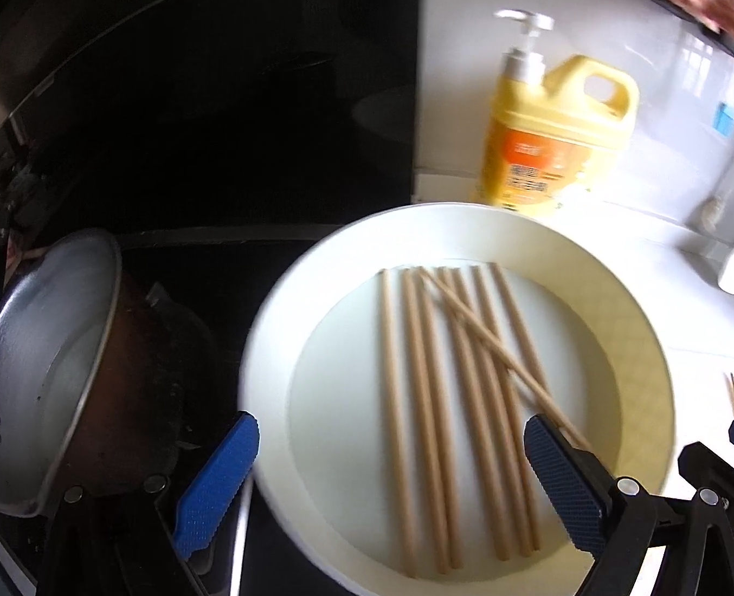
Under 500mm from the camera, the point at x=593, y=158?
yep

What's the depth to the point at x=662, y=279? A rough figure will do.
309mm

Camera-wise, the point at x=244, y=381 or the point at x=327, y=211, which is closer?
the point at x=244, y=381

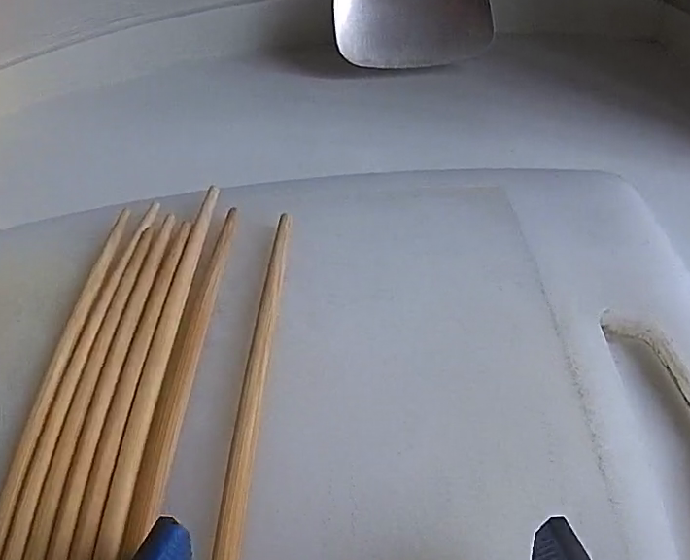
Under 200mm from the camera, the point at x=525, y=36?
nope

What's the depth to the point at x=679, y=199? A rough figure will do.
248mm

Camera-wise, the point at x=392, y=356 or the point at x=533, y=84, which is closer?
the point at x=392, y=356

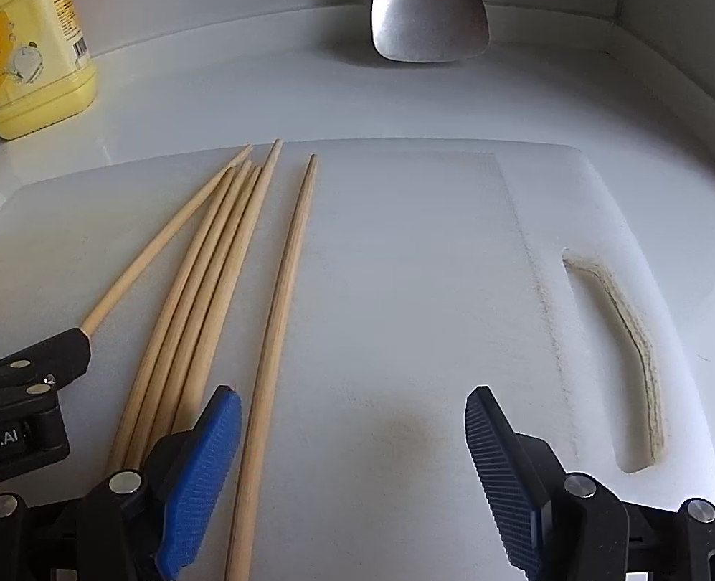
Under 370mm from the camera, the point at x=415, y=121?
yep

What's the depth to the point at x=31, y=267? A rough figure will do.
195mm

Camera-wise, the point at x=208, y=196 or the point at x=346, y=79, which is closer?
the point at x=208, y=196

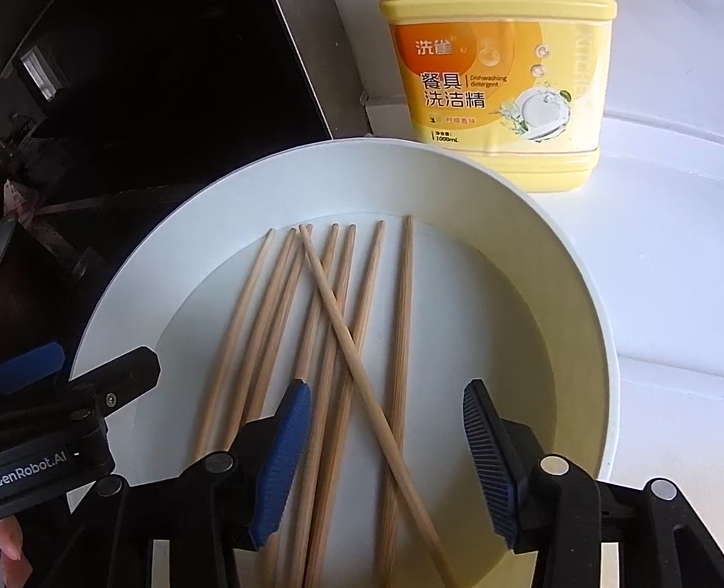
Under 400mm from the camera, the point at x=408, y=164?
yep

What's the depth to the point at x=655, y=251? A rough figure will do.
209mm

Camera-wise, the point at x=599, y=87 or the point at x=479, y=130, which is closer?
the point at x=599, y=87

